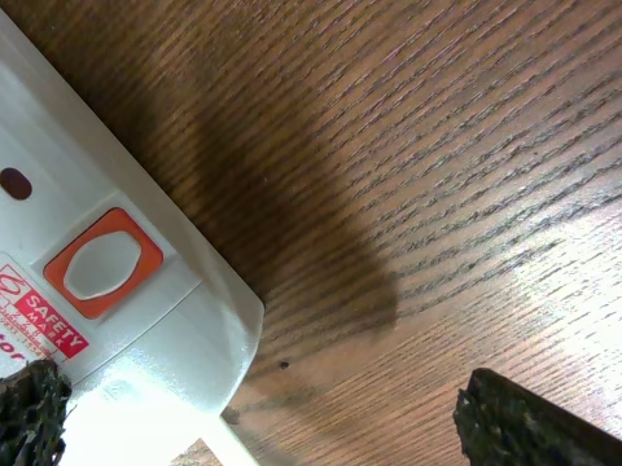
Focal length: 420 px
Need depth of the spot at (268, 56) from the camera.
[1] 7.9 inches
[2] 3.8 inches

[2] 3.8 inches

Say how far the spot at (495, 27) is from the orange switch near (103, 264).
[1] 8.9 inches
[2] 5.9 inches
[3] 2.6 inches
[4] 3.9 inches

[4] 3.9 inches

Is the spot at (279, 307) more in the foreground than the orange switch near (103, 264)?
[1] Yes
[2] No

[2] No

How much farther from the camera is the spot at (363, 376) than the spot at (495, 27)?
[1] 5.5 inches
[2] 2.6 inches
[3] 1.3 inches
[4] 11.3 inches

[3] 1.3 inches

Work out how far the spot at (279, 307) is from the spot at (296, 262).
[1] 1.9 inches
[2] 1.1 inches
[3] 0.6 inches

[3] 0.6 inches

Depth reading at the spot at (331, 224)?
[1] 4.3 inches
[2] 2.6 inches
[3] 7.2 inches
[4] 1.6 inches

[1] 4.3 inches

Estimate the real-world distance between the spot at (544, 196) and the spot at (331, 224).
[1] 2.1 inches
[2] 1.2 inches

[1] 2.1 inches

